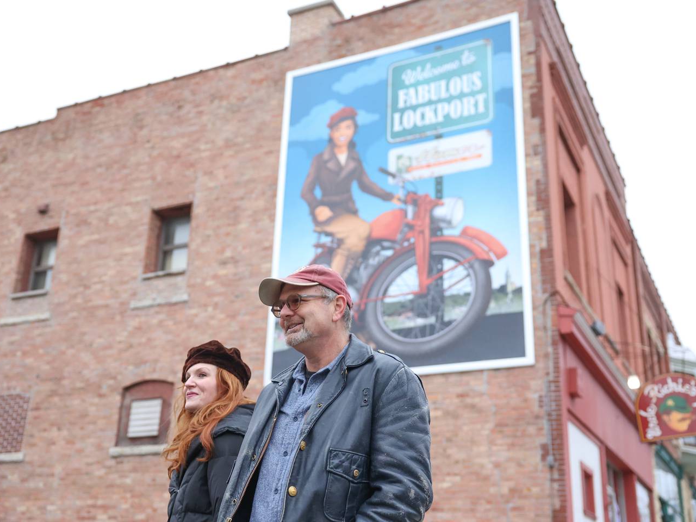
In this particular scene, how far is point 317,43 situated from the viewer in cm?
1646

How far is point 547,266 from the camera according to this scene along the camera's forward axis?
498 inches

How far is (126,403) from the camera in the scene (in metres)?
15.3

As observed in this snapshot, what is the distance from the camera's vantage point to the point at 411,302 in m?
13.3

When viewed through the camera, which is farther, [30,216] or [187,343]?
[30,216]

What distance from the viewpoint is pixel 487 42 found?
14481 mm

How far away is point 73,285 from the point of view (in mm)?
16892

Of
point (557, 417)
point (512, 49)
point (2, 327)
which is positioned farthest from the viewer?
point (2, 327)

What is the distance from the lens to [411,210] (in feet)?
45.3

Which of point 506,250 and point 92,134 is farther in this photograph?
point 92,134

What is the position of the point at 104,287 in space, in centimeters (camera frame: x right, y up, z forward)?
(-497, -55, 1651)

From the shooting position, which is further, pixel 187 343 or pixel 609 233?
pixel 609 233

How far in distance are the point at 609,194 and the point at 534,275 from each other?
8.22 metres

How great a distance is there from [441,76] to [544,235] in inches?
146

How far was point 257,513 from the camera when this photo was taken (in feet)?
10.9

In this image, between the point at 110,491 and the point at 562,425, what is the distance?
8146 millimetres

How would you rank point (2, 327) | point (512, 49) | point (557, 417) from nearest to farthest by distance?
point (557, 417) → point (512, 49) → point (2, 327)

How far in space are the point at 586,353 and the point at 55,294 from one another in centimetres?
1071

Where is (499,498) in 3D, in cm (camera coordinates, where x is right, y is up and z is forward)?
(218, -343, 1171)

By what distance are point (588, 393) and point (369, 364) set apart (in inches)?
445

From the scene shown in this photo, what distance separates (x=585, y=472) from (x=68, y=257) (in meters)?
11.2

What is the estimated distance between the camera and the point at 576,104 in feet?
55.9

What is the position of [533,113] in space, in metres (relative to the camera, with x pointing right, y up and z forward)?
(3.12, 2.49, 13.72)
